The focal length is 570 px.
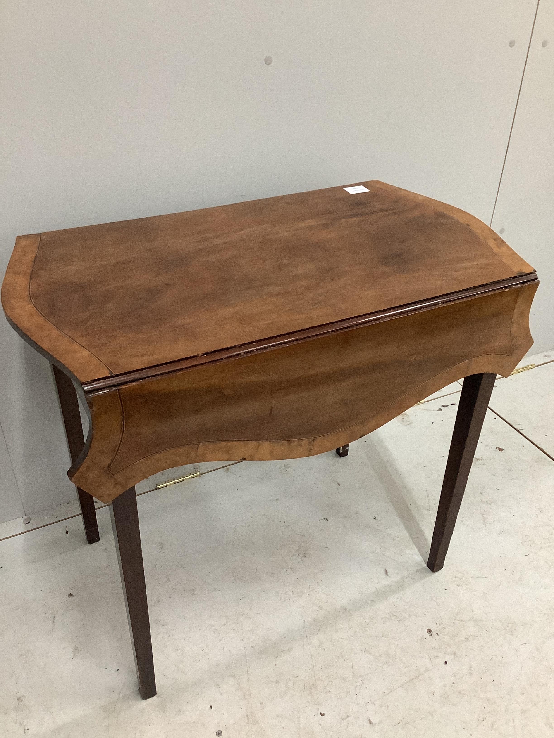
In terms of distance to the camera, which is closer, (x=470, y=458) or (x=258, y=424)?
(x=258, y=424)

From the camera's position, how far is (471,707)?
1.04 m

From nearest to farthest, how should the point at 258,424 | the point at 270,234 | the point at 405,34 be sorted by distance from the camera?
the point at 258,424 → the point at 270,234 → the point at 405,34

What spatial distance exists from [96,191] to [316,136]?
0.51 metres

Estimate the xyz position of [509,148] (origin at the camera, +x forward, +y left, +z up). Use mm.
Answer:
(1566, -644, 610)

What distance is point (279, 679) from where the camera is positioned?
1.08m

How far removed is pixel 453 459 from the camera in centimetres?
112

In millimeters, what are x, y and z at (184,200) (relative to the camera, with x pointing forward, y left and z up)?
(1236, 203, 367)

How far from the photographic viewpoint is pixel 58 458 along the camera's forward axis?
1387mm

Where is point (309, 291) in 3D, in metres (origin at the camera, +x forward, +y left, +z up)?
(0.82, -0.05, 0.11)

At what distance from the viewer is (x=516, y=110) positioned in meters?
1.51

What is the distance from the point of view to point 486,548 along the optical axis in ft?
4.38

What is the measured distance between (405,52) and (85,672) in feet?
4.86

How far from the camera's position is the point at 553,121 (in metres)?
1.58

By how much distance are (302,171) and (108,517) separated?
0.96 meters

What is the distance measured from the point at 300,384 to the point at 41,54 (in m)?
0.75

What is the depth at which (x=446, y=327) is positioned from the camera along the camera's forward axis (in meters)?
0.86

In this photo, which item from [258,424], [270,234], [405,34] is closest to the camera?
[258,424]

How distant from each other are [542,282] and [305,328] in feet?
4.81

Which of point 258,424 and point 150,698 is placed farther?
point 150,698

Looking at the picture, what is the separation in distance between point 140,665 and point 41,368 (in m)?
0.65

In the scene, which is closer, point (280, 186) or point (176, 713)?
point (176, 713)

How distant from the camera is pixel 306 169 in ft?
4.36
